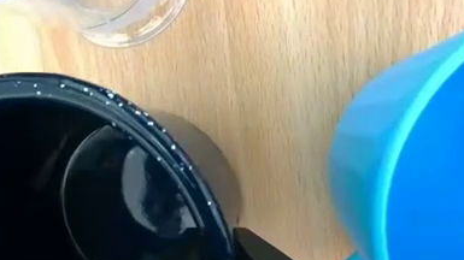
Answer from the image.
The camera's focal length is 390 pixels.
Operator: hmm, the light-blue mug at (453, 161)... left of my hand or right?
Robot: right
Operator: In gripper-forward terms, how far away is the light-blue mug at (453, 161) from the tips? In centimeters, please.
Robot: about 4 centimeters
